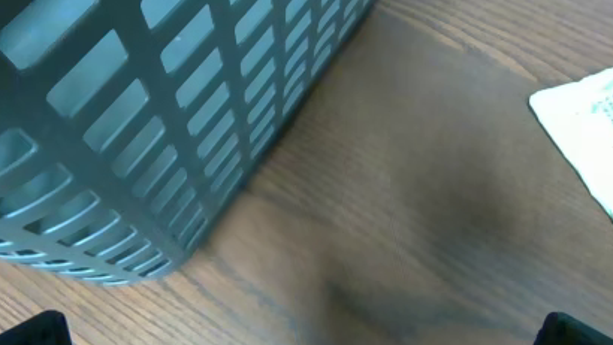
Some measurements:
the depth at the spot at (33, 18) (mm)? around 111 mm
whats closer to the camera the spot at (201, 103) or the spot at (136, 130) the spot at (136, 130)
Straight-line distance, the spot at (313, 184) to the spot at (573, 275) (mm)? around 177 mm
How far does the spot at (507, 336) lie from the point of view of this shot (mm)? around 294 mm
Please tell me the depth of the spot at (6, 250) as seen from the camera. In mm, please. around 168 mm
